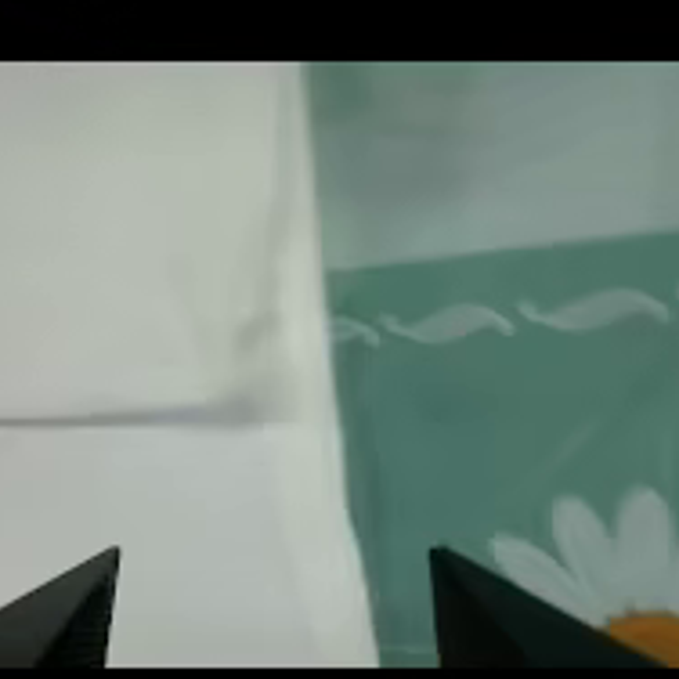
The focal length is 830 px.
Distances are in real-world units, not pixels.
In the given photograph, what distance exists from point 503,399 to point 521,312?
1.07 inches

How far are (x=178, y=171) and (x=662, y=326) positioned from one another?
13.7 centimetres

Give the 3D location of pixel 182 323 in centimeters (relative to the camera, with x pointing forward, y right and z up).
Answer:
(26.2, -5.0, 0.5)

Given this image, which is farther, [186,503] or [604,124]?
[186,503]

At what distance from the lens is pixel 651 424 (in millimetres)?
230

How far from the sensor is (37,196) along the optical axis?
0.844ft

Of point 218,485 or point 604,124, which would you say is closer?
point 604,124

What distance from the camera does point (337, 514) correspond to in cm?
27.5

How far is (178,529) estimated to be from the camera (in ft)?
0.993

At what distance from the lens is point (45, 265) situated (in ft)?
0.882

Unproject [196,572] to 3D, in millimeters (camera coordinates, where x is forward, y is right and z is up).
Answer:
(311, -55, -90)

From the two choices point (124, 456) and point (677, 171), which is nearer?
point (677, 171)

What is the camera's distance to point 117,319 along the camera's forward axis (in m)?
0.269

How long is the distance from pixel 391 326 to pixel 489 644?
0.343 ft

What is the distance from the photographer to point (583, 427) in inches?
9.31

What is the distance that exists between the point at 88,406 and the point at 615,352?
0.574 ft

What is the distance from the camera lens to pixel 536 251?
22.0 centimetres

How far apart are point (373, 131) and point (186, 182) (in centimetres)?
5.7

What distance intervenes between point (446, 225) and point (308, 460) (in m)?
0.091

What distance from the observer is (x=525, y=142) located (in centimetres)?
20.9

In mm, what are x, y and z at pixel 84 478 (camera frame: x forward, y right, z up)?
(307, -97, -53)
